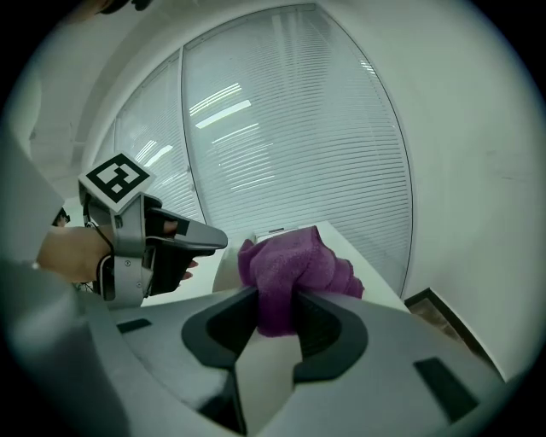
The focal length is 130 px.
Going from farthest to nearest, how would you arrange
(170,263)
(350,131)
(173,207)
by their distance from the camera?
1. (173,207)
2. (350,131)
3. (170,263)

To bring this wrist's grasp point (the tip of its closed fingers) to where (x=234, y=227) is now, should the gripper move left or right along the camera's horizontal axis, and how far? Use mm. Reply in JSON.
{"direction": "left", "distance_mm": 204}

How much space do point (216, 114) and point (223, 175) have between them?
335 millimetres

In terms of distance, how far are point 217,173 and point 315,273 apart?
66.1cm

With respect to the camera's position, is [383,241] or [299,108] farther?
[383,241]

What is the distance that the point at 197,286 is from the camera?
31.1cm

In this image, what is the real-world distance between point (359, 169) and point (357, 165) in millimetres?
22

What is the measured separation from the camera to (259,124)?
516 mm

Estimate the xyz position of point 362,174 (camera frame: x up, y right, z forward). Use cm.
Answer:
(19.6, 39.6, 49.6)

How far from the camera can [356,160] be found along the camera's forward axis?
486mm

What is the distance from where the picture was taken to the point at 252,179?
58.7 centimetres

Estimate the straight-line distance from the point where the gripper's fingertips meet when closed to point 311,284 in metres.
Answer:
0.039

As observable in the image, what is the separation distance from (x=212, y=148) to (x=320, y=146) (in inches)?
20.59

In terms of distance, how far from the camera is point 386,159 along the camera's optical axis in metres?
0.455

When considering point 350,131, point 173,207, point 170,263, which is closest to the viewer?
point 170,263

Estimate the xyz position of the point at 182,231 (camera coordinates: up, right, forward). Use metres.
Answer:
(-0.016, -0.105, 0.129)

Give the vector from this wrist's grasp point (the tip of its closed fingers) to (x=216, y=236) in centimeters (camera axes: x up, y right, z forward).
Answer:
(2.8, -7.1, 5.8)

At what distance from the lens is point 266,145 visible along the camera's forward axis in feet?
1.760

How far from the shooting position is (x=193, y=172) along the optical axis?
0.621 metres

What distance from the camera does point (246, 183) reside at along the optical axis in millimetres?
594

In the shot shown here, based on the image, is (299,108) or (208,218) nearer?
(299,108)

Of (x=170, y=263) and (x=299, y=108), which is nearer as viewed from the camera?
(x=170, y=263)

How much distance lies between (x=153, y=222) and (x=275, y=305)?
15.1cm

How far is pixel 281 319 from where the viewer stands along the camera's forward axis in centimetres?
9.1

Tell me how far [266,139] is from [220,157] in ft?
0.806

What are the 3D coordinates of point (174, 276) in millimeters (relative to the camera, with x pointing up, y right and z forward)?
(-77, -131, 135)

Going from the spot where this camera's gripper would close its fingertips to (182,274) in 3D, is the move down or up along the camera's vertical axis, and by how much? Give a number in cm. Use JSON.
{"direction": "down", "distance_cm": 2.2}
